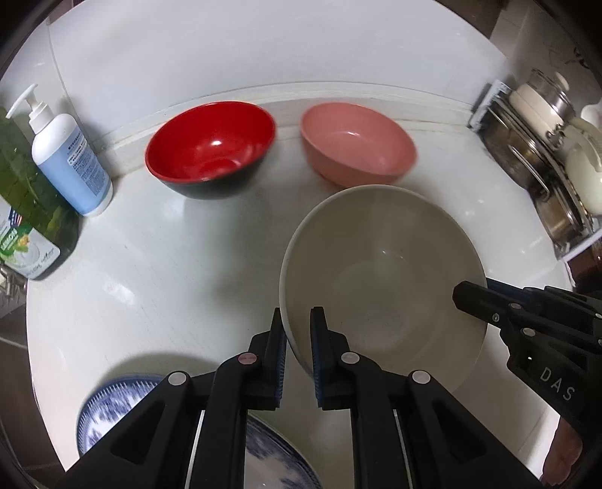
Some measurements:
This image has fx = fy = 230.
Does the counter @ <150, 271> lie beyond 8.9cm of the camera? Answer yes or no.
Yes
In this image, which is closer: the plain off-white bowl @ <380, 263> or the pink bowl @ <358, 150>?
The plain off-white bowl
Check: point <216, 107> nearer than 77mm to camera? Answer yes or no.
No
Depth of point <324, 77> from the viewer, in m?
0.231m
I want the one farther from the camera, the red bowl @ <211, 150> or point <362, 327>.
The red bowl @ <211, 150>
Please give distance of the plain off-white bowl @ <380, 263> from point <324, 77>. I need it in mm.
247mm
